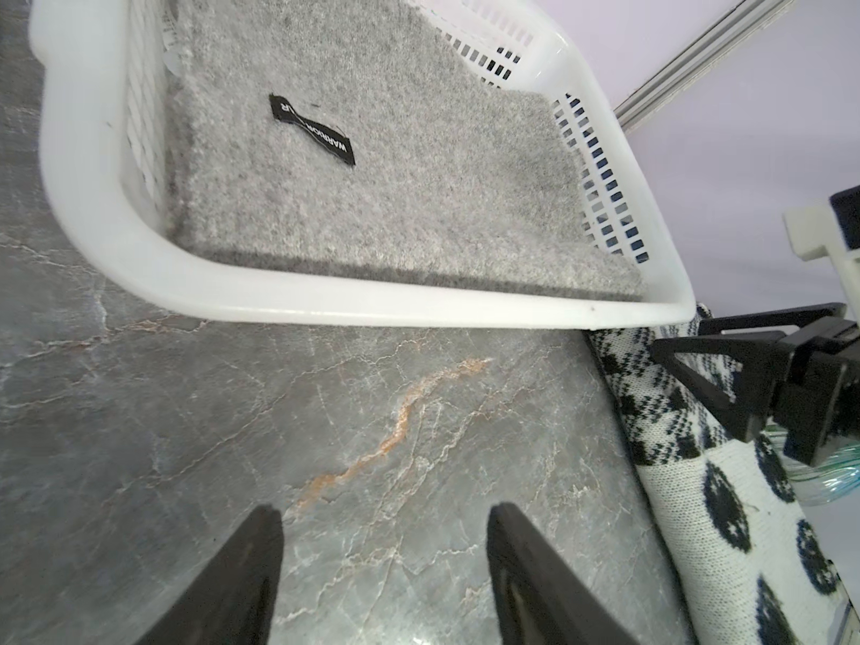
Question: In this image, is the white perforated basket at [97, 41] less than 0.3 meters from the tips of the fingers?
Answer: yes

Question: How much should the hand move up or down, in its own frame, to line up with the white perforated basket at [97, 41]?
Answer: 0.105 meters up

